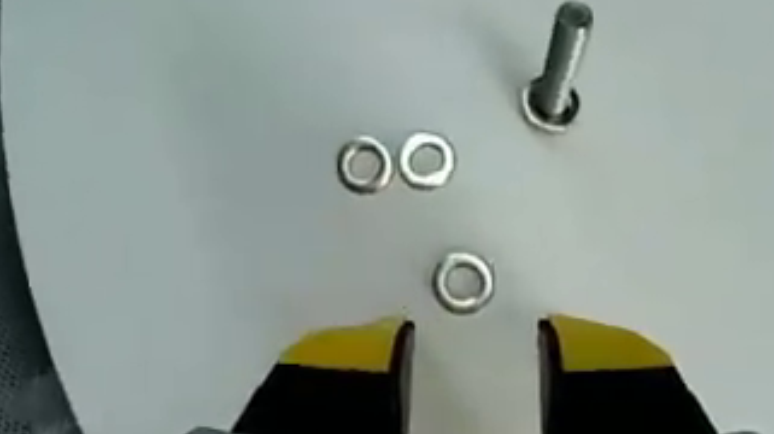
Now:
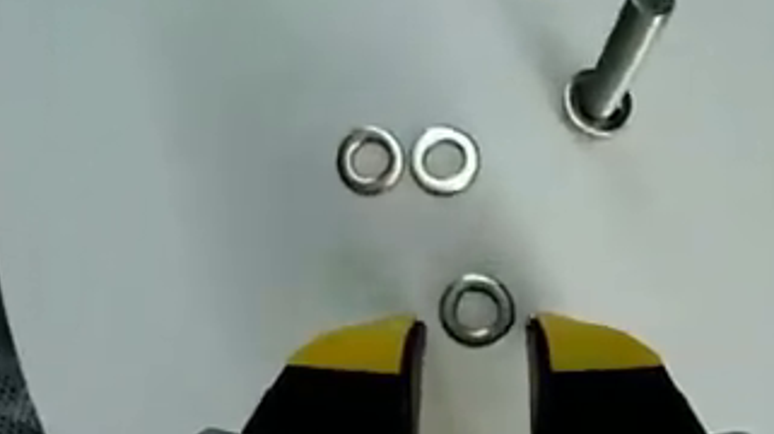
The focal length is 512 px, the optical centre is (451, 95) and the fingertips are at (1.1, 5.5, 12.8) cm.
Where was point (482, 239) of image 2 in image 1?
[464, 225]
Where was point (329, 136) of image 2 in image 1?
[325, 147]
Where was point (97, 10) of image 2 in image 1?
[105, 49]
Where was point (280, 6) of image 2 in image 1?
[272, 39]
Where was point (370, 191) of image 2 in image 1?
[366, 191]
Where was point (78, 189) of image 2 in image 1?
[101, 207]
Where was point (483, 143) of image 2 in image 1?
[457, 144]
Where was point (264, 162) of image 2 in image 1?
[270, 173]
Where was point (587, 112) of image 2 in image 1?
[541, 111]
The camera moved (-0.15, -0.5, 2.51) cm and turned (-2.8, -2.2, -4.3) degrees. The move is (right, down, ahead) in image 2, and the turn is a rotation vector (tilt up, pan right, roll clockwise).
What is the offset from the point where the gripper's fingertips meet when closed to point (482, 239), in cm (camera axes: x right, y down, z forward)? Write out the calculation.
In image 1: (464, 225)
Lens distortion: small
Without the rotation = (464, 225) rotated by (2.8, 2.2, 4.3) degrees = (475, 200)
Disparity in y = 200 - 239 = -39 px
Pixels from centre = 200 - 95 = 105 px
Depth = (focal length × move down - pixels from centre × move ahead) / disparity = (512 × (-0.5) - 105 × 2.51) / (-39) = (-256 - 263.55) / (-39) = -519.55 / (-39) = 13.3 cm
Right of the camera ≈ 0.8 cm
Down from the camera ≈ 3.9 cm
Offset = (right, down, depth) - fingertips = (0.8, 3.9, 13.3) - (1.1, 5.5, 12.8) = (-0.3, -1.6, 0.5) cm
If I closed now, would that point be between the fingertips? maybe
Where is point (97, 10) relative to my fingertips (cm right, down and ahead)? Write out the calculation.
In image 1: (105, 49)
Lens distortion: too large to triangulate
Depth ≈ 16.7 cm
Right of the camera ≈ -14.2 cm
Down from the camera ≈ -3.4 cm
Offset = (right, down, depth) - fingertips = (-14.2, -3.4, 16.7) - (1.1, 5.5, 12.8) = (-15.3, -8.9, 3.9) cm
If I closed now, would that point be between the fingertips? no
